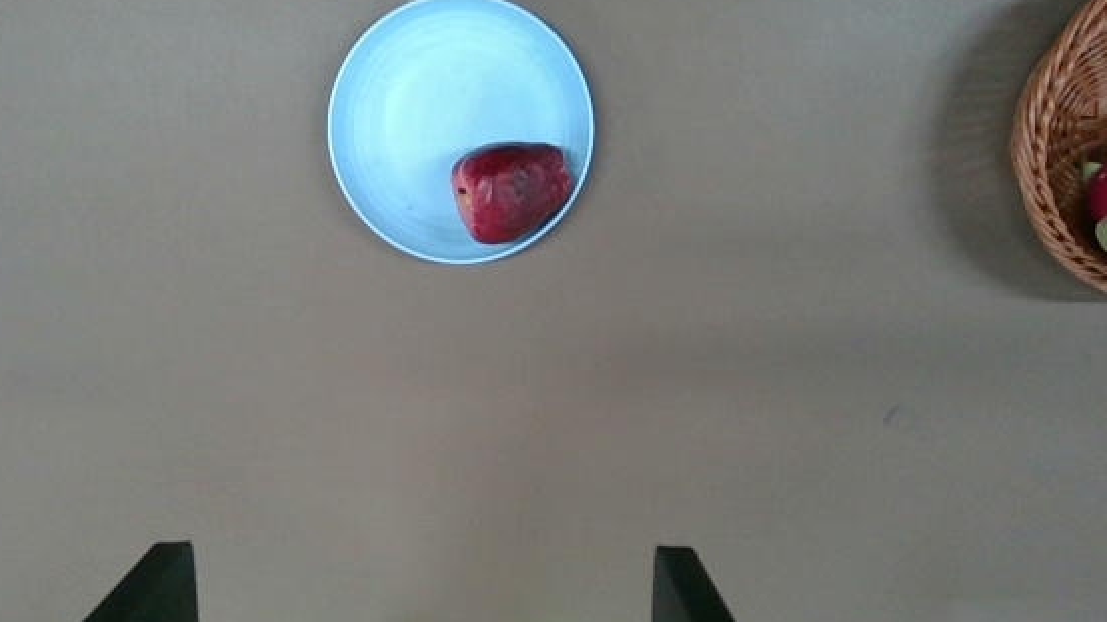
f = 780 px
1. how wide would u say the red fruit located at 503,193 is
0.084 m
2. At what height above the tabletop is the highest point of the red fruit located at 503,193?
0.051 m
